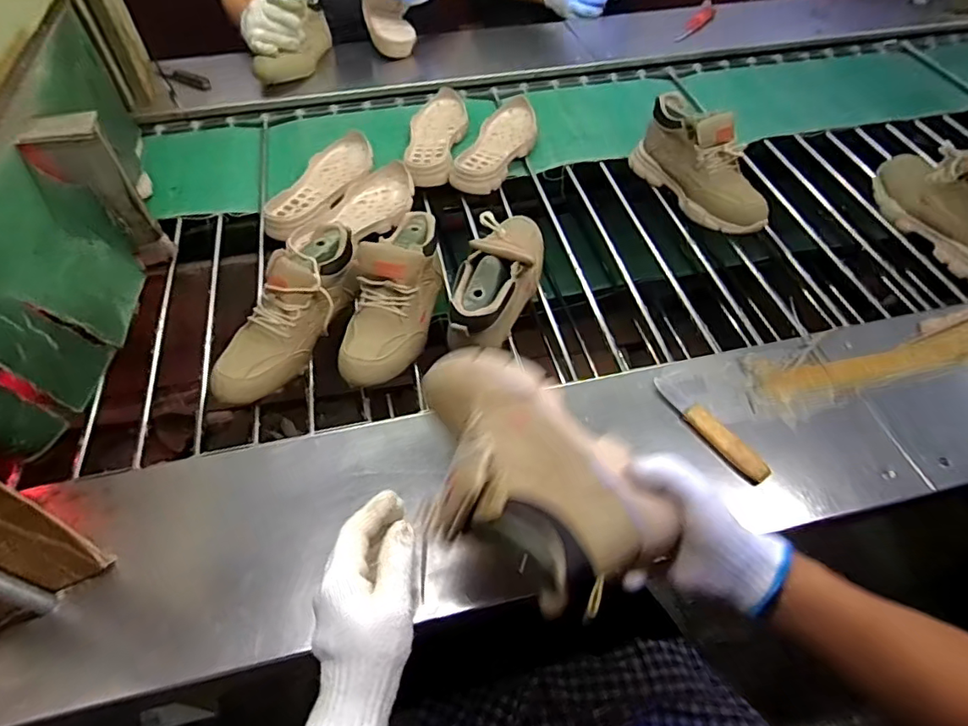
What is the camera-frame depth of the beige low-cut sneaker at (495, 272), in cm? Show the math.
Edge pixels: (520, 215), (476, 346)
Real size across the view ≈ 19.3 cm
Size in the image = √((520 - 476)² + (346 - 215)²) = 138 px
Focal length ≈ 550 px
Distance = focal length · real size / size in the image = 550 · 19.3 / 138 = 76.9 cm
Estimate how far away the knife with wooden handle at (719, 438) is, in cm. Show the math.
Edge pixels: (653, 380), (766, 479)
Real size across the view ≈ 17.7 cm
Size in the image = √((766 - 653)² + (479 - 380)²) = 150 px
Distance = focal length · real size / size in the image = 550 · 17.7 / 150 = 64.9 cm
